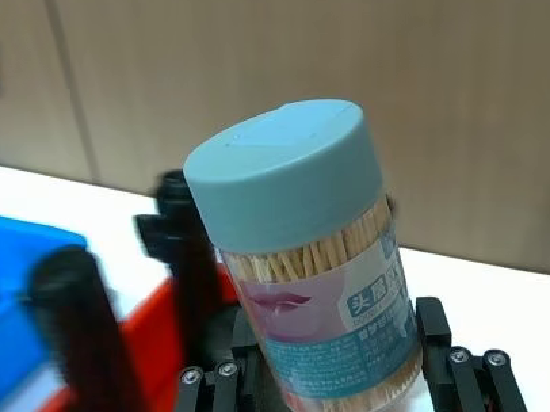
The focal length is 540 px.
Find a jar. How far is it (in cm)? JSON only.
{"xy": [286, 187], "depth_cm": 11.0}
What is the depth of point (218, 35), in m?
0.53
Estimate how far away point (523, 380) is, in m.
0.40
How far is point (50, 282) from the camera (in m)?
0.26
